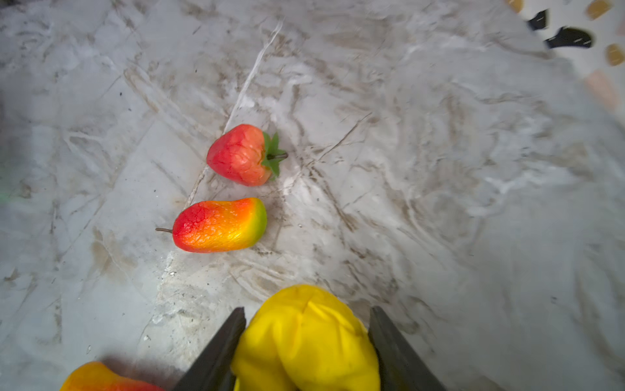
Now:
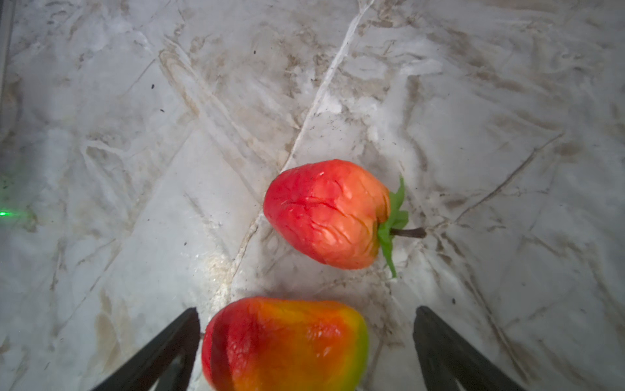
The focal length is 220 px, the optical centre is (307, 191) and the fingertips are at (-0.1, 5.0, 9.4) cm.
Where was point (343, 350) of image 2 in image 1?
[249, 210]
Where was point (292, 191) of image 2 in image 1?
[220, 144]
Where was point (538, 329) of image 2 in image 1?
[358, 206]
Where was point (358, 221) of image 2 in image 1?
[252, 150]
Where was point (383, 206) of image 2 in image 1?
[265, 143]
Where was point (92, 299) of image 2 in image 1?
[86, 233]
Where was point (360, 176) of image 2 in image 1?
[253, 129]
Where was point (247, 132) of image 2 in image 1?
[194, 120]
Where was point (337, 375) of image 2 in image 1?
[246, 222]
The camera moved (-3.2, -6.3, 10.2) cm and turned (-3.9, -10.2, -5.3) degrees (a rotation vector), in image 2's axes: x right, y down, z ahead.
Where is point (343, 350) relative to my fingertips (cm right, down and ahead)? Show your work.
Same point in image 1: (249, 210)
Lens distortion: small
Without the rotation = (249, 210) rotated by (3.9, 10.2, 5.3) degrees = (289, 191)
Disparity in y = 191 − 350 = -159 px
Pixels from centre = 191 − 191 = 0 px
Depth = (focal length × move down − pixels from centre × move ahead) ÷ disparity = (220 × (-6.3) − 0 × 10.2) ÷ (-159) = (-1386 − 0) ÷ (-159) = -1386 ÷ (-159) = 8.7 cm
Right of the camera ≈ 1.4 cm
Down from the camera ≈ 5.9 cm
Offset = (right, down, depth) − fingertips = (1.4, 5.9, 8.7) − (-0.1, 5.0, 9.4) = (1.5, 0.9, -0.7) cm
Between the fingers? yes
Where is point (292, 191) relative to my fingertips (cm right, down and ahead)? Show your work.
Same point in image 1: (220, 144)
Lens distortion: small
Without the rotation = (220, 144) rotated by (3.9, 10.2, 5.3) degrees = (267, 125)
Disparity in y = 125 − 191 = -66 px
Pixels from centre = 125 − 191 = -66 px
Depth = (focal length × move down − pixels from centre × move ahead) ÷ disparity = (220 × (-6.3) − (-66) × 10.2) ÷ (-66) = (-1386 − (-673.2)) ÷ (-66) = -712.8 ÷ (-66) = 10.8 cm
Right of the camera = (x − centre x) × depth ÷ focal length = (292 − 307) × 10.8 ÷ 220 = -0.7 cm
Down from the camera = (y − centre y) × depth ÷ focal length = (191 − 191) × 10.8 ÷ 220 = 0.0 cm
Offset = (right, down, depth) − fingertips = (-0.7, 0.0, 10.8) − (-0.1, 5.0, 9.4) = (-0.6, -5.0, 1.4) cm
Between the fingers? no
